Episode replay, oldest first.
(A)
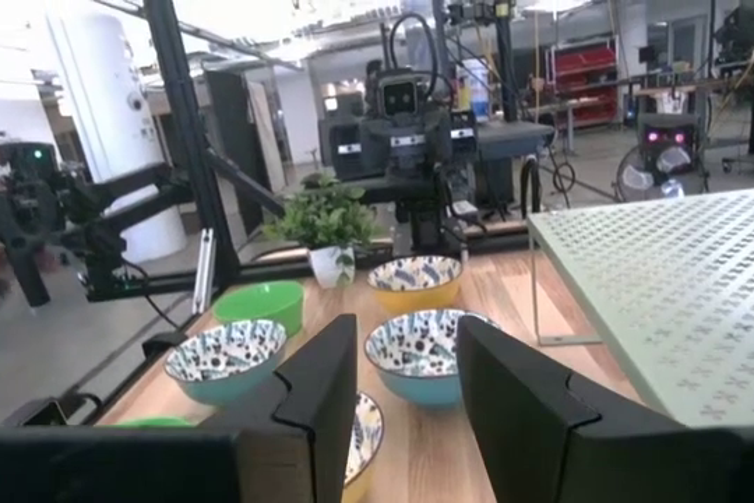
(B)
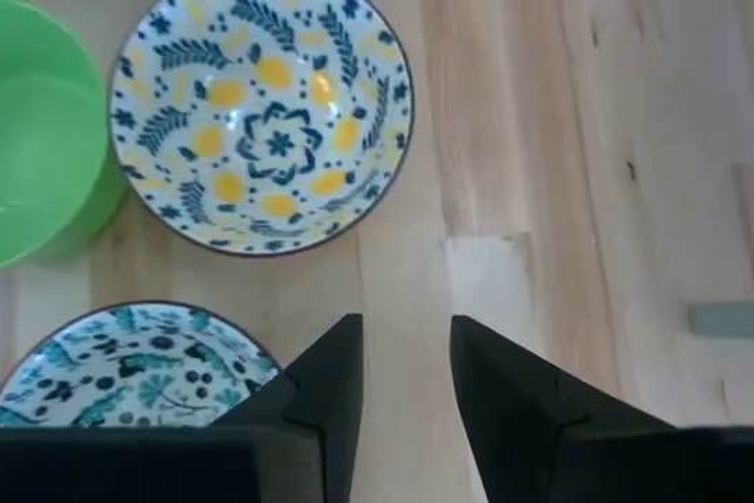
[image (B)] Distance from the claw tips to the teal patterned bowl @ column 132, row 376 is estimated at 14.7 cm.
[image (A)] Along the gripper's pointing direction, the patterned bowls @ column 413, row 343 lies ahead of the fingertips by 29.7 cm.
